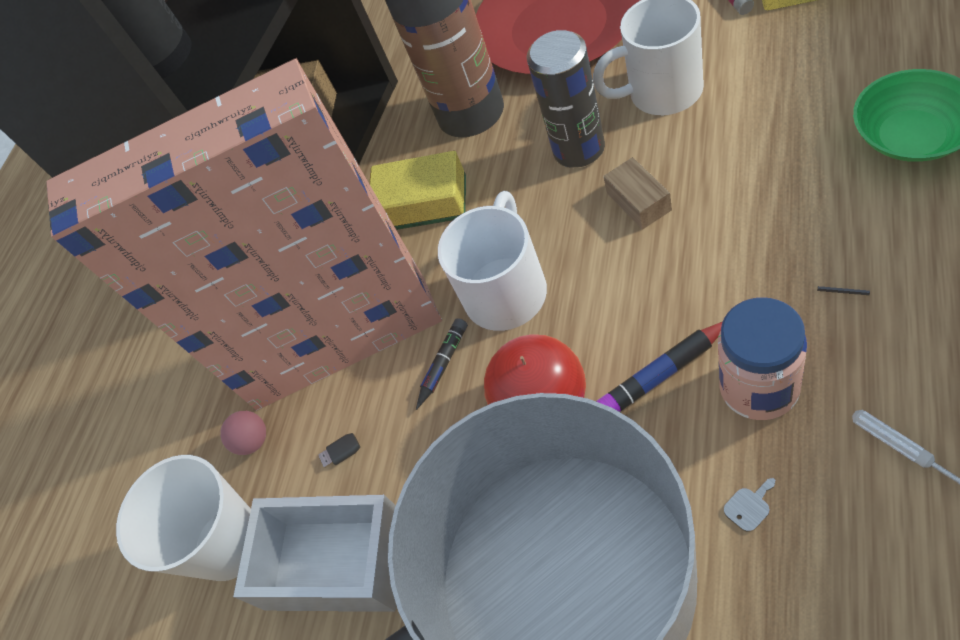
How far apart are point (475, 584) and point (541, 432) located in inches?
5.08

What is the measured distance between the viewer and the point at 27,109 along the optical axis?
706mm

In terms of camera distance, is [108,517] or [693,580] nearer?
[693,580]

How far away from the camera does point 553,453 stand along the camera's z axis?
0.662 m

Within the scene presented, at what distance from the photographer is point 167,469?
0.670 m

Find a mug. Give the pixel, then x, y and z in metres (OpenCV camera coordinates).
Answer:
(659, 68), at (0.169, -0.237, 0.779)

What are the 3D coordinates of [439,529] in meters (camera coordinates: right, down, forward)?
(-0.031, 0.160, 0.631)

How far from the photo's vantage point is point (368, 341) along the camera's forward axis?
2.483ft

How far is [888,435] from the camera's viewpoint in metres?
0.605

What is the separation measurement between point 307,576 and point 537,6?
2.203 feet

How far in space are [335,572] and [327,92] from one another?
53.2 cm

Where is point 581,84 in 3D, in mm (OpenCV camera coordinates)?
(90, -209, 735)

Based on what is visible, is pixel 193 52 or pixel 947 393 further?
pixel 193 52

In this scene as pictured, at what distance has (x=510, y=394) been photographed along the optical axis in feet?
2.093

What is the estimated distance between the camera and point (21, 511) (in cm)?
79.1

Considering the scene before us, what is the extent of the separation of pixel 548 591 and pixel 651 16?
0.550 metres

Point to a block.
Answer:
[638, 193]

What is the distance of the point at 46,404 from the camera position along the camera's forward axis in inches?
33.52

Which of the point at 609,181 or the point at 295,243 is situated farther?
the point at 609,181
